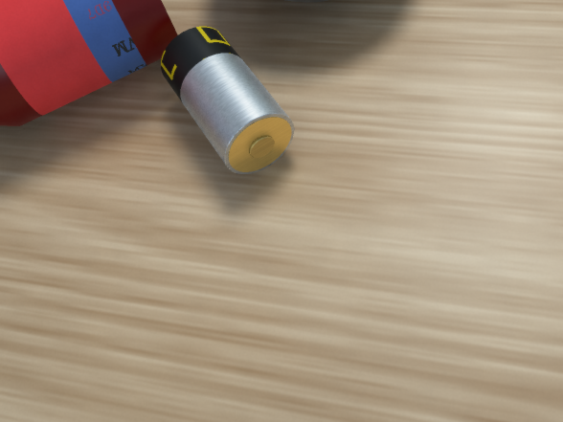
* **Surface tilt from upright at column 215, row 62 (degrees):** 78
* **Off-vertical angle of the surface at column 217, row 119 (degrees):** 53
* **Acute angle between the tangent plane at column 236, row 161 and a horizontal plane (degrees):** 90
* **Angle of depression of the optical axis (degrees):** 58
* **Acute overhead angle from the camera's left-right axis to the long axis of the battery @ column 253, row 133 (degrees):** 59
